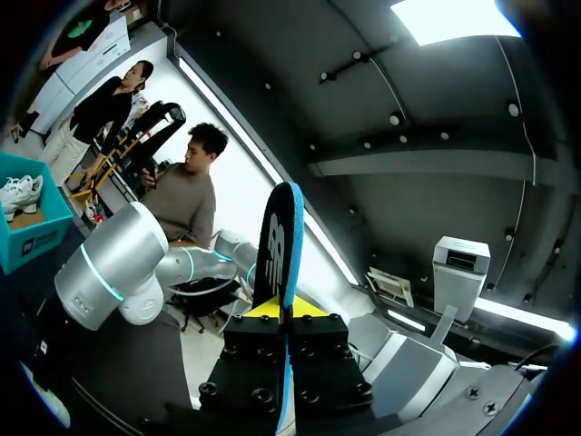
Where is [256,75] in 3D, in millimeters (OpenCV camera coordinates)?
(-538, -2418, 2455)

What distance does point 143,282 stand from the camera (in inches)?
7.67

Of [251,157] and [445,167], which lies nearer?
[445,167]

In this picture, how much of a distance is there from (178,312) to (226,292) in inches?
40.79

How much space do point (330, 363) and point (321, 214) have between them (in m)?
3.500

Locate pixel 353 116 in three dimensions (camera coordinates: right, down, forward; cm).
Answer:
(83.7, -137.4, 212.2)

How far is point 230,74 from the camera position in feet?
7.446

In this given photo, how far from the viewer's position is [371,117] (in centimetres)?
193.3

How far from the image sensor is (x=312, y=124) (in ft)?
9.143

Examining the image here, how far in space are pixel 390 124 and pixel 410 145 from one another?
44.6 centimetres

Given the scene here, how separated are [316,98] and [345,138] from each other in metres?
0.726

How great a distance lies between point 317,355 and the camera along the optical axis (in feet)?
0.225

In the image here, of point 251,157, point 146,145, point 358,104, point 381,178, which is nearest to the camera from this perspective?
point 146,145

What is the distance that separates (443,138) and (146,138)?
3.717m

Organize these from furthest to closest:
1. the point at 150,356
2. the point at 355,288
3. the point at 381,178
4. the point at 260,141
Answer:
the point at 355,288 → the point at 260,141 → the point at 381,178 → the point at 150,356

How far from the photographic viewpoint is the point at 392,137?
183.5 cm

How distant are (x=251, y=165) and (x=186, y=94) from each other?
1.770m

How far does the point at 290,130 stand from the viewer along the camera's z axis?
2951 mm

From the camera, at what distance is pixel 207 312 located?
213.4 centimetres

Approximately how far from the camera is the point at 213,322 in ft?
9.016

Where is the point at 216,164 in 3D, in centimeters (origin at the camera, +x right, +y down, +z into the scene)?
(-116.0, -92.3, 282.2)

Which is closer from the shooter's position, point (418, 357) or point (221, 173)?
point (418, 357)

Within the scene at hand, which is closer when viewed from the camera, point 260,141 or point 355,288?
point 260,141
